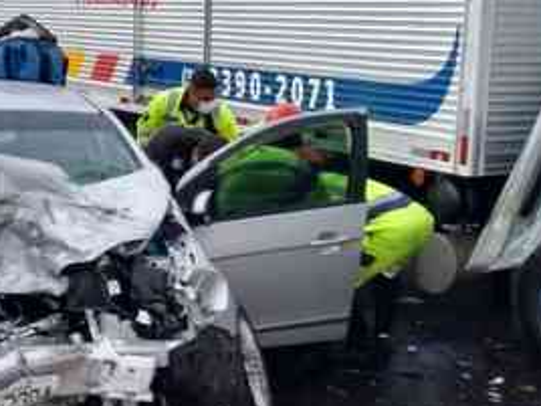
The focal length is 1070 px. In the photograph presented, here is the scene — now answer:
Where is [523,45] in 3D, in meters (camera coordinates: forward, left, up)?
(6.55, -1.49, 0.94)

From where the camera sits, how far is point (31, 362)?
356 cm

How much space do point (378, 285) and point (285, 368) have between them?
72cm

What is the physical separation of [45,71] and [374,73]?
9.47 feet

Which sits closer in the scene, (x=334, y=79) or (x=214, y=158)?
(x=214, y=158)

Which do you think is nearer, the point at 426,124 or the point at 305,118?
the point at 305,118

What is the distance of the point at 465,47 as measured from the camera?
21.1 feet

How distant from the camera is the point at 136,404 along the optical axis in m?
3.86

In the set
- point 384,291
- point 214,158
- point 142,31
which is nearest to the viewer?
point 214,158

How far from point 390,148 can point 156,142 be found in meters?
1.57

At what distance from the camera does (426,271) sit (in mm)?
6359

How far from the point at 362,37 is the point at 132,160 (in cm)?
243

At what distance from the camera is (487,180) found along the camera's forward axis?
692 centimetres

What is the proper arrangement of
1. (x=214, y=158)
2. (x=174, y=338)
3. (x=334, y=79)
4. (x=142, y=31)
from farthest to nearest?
1. (x=142, y=31)
2. (x=334, y=79)
3. (x=214, y=158)
4. (x=174, y=338)

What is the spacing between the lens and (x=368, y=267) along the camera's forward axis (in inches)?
230

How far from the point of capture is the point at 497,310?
24.1ft

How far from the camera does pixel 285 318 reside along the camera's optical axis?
5.37 metres

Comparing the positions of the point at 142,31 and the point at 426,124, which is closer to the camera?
the point at 426,124

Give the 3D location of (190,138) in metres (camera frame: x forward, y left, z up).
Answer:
(6.36, 0.47, 0.38)

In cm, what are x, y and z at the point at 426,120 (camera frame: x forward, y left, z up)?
(670, -95, 51)

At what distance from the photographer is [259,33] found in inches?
315

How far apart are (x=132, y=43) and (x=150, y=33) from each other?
32cm

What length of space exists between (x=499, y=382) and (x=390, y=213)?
1080mm
